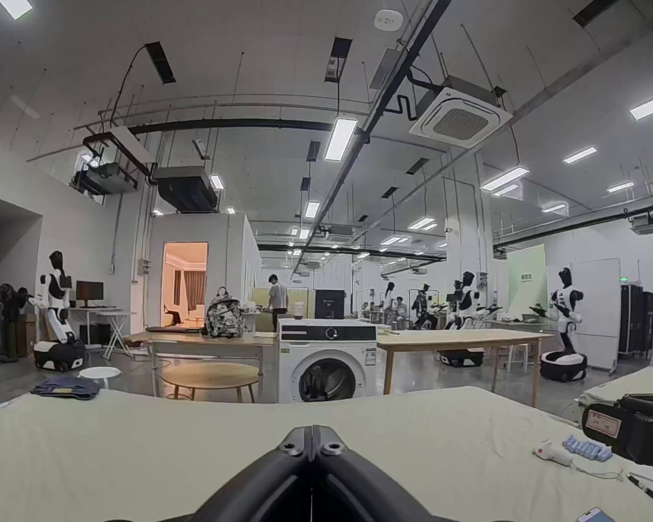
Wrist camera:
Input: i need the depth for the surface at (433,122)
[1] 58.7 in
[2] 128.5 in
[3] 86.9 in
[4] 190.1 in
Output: [2]
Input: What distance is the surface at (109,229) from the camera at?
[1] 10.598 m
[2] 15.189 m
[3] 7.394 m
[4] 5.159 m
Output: [4]
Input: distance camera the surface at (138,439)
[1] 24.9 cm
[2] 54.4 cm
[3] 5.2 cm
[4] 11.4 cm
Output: [2]
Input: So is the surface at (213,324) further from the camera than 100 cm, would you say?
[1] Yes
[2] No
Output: [1]
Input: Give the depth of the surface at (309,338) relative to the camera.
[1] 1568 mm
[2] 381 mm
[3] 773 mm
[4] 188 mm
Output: [1]
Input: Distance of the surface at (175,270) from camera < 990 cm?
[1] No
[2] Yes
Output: [2]
